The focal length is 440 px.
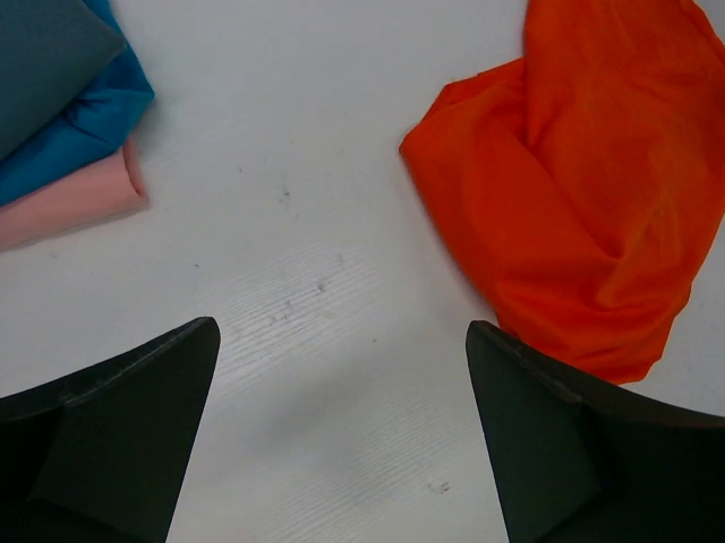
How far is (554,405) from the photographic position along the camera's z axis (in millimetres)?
87

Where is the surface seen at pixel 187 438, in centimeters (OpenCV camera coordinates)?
(-4.9, 4.6, 12.7)

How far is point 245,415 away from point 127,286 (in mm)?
140

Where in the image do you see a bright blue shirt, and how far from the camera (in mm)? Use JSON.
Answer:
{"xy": [96, 119], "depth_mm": 311}

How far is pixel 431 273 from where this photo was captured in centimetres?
37.9

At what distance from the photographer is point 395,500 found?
0.348m

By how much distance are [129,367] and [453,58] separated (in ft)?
1.351

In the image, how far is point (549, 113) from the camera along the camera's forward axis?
378mm

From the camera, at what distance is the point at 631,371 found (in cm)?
35.9

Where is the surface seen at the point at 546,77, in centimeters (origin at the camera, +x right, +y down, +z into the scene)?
(16.7, -17.8, 38.8)

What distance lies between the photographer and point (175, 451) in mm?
117

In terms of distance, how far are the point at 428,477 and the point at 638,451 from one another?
1.055 ft

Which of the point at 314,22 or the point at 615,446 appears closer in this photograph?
the point at 615,446

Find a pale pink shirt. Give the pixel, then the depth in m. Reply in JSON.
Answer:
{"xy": [79, 204], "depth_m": 0.328}

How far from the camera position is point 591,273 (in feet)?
1.027

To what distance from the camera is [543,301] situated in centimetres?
33.0

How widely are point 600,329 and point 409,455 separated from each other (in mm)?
176

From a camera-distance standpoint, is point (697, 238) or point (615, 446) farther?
point (697, 238)

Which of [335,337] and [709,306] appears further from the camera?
[709,306]
